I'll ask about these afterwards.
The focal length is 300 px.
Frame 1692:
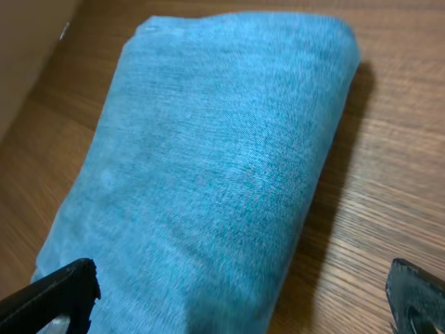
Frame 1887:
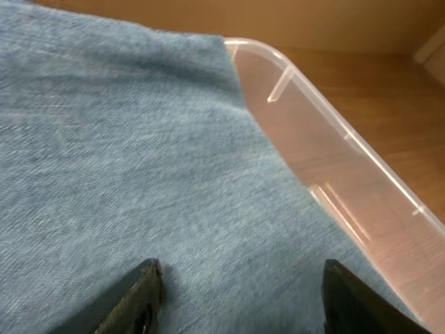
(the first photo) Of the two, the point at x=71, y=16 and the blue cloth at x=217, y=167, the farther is the point at x=71, y=16.
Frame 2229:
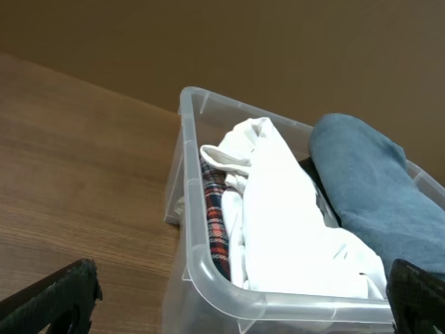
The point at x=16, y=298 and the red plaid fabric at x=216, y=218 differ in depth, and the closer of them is the point at x=16, y=298.
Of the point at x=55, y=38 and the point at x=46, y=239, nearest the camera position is the point at x=46, y=239.
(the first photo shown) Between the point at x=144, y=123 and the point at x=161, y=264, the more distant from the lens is the point at x=144, y=123.
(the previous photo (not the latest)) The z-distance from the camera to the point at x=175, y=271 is 9.8 cm.
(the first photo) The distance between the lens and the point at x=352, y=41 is 16.4 cm.
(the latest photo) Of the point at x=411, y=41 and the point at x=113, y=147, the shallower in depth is the point at x=113, y=147.
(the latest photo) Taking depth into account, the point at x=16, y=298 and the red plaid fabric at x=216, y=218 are 17.0 cm apart.
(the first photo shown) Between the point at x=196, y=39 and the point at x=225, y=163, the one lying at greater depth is the point at x=196, y=39.
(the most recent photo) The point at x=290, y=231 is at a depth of 20.8 cm.
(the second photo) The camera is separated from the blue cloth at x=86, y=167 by 10.5 cm.
